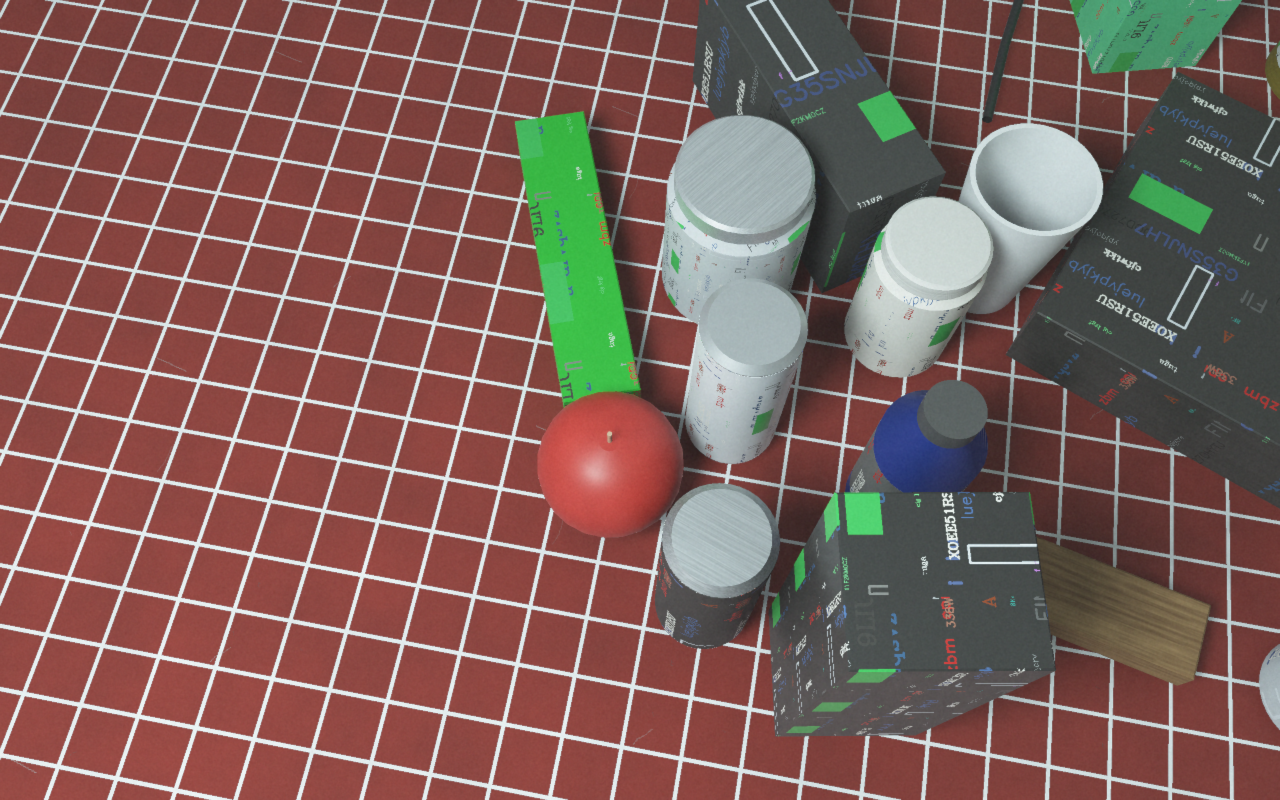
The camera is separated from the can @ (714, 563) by 50.1 centimetres.
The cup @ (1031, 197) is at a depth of 66.3 centimetres.
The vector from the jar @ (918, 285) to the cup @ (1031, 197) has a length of 13.2 centimetres.
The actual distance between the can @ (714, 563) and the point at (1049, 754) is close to 23.9 centimetres.
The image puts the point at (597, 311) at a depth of 65.6 centimetres.
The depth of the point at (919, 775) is 59.6 centimetres.
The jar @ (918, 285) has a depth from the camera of 58.2 centimetres.
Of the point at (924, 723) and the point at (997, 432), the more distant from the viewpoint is the point at (997, 432).
